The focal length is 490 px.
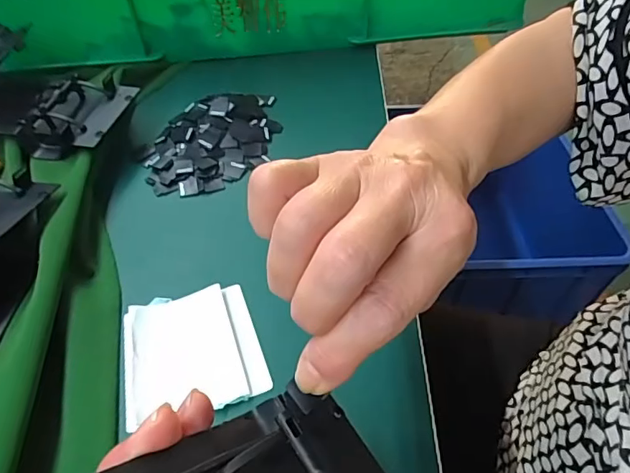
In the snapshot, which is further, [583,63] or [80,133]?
[80,133]

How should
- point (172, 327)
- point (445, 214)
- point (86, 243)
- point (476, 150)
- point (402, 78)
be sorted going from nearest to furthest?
point (445, 214) → point (476, 150) → point (172, 327) → point (86, 243) → point (402, 78)

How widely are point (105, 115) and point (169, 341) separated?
0.623ft

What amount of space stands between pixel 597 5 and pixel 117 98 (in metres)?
0.339

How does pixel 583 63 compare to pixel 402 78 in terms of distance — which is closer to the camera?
pixel 583 63

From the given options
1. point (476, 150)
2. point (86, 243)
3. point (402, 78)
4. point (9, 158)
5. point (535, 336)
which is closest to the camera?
point (476, 150)

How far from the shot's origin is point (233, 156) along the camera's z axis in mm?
370

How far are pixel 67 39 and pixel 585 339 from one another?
49.5 cm

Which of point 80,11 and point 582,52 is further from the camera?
point 80,11

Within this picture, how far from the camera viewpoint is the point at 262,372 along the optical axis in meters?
0.262

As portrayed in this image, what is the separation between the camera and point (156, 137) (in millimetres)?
389

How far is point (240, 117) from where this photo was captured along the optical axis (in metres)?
0.390

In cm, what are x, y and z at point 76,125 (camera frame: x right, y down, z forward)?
(-17.3, -8.1, 34.6)

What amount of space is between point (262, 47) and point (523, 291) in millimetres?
698

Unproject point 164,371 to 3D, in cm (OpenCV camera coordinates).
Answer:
(-8.0, 7.0, 26.1)

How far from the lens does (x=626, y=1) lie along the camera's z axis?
28.2 cm

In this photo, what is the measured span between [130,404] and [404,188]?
18.0cm

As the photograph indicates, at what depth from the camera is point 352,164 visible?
0.181m

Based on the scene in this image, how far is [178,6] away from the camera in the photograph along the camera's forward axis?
415 millimetres

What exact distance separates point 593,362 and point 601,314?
6.7 centimetres

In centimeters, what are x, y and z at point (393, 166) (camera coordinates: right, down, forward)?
(2.9, -2.6, 17.9)

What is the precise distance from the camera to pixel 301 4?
0.431 meters

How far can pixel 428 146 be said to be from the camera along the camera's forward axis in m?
0.230
